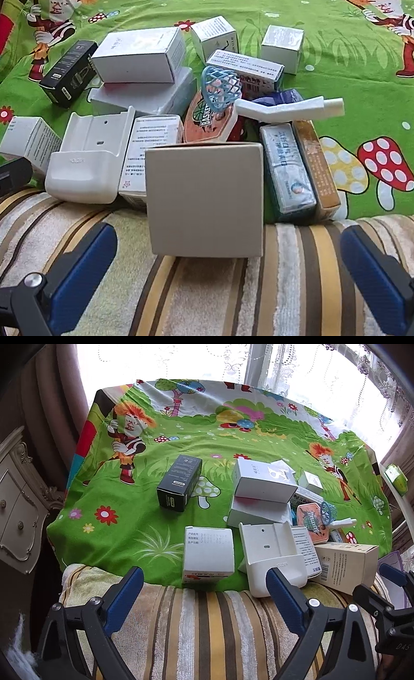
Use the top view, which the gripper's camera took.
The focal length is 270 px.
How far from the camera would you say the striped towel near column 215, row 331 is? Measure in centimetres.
10.2

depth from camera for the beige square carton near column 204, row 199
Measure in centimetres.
11.6

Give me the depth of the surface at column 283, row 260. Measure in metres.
0.131

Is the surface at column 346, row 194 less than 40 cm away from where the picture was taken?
Yep

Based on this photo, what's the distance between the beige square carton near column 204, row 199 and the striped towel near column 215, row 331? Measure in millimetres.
60

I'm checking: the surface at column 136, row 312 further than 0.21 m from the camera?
Nope

